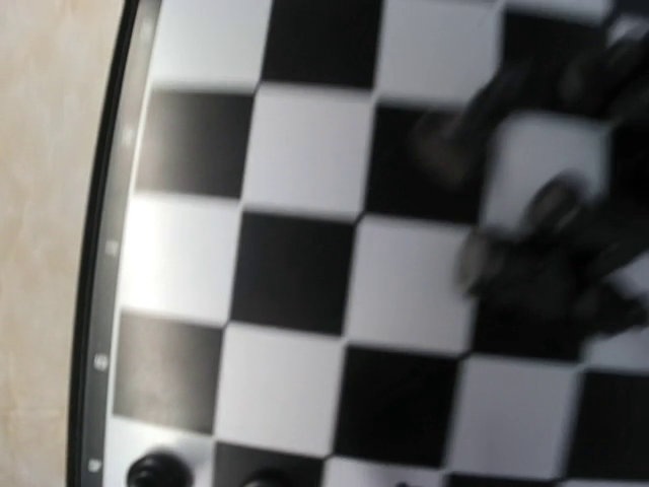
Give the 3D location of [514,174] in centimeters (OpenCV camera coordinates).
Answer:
(5.1, -1.8, 12.9)

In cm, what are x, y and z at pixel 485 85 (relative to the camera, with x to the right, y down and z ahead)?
(4.2, -4.0, 12.4)

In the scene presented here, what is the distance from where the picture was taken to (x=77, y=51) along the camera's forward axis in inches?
6.31

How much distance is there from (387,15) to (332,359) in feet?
0.30

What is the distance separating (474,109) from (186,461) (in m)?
0.12

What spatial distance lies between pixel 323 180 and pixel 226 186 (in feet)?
0.09

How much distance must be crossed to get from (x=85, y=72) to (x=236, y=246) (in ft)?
0.28

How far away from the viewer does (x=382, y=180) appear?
13.2 centimetres

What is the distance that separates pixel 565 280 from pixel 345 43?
84 mm

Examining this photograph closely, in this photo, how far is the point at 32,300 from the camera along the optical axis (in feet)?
0.52

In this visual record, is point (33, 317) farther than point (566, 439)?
Yes

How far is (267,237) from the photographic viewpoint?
135 millimetres

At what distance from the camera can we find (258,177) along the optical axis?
0.14 m

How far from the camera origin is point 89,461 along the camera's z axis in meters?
0.14

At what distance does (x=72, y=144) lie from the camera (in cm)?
15.9

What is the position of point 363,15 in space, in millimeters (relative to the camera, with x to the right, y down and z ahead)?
(12, -62, 134)

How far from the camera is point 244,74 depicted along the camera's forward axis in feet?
0.45

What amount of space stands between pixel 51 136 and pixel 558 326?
0.545 feet

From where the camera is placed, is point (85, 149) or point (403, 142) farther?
point (85, 149)

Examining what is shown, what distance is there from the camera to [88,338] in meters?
0.14

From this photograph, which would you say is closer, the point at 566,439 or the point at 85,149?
the point at 566,439
